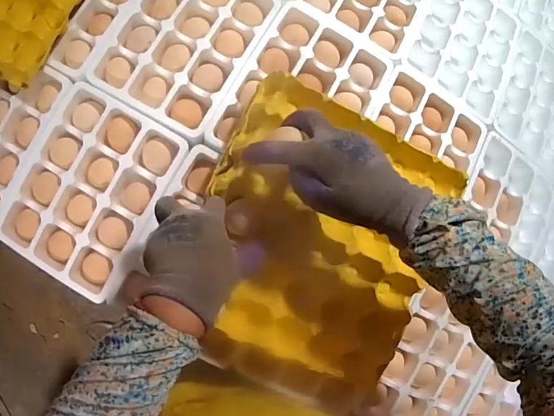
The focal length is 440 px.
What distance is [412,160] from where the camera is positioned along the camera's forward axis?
0.53 meters

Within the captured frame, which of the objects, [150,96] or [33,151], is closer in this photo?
[33,151]

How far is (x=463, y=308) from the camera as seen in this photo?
0.35 metres

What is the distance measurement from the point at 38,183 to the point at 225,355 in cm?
34.3

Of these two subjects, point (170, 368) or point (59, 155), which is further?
point (59, 155)

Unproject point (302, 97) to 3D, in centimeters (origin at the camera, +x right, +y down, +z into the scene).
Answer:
(3.0, -12.8, 49.5)

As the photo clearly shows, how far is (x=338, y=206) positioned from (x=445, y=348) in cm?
37.4

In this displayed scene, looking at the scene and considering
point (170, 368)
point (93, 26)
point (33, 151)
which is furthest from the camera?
point (93, 26)

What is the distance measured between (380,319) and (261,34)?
41.0 centimetres

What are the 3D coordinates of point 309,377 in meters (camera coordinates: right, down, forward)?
(0.042, 0.221, 0.540)

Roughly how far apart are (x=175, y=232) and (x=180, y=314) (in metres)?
0.08

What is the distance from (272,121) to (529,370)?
0.36 m

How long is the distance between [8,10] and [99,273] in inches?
15.65

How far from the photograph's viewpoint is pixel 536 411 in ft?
0.90

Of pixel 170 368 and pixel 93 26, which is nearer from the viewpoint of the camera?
pixel 170 368

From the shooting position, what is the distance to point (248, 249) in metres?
0.43

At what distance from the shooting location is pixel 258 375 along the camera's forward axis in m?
0.56

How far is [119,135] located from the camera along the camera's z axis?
55.9cm

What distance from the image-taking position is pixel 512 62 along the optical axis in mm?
656

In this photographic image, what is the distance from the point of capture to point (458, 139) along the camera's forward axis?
0.64 metres

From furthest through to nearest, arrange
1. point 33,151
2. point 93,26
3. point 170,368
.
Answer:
point 93,26 > point 33,151 > point 170,368

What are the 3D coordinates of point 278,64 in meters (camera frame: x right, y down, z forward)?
(0.002, -0.201, 0.590)

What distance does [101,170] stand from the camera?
55.6 cm
